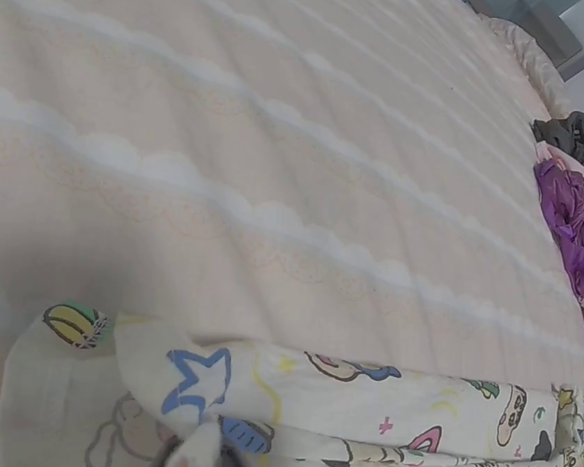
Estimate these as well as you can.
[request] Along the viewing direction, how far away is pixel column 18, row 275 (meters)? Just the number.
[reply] 0.095
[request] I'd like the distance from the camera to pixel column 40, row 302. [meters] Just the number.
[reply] 0.097
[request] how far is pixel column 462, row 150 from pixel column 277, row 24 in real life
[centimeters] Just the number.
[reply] 23.0
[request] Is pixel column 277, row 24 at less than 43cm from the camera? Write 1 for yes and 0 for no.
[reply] 1
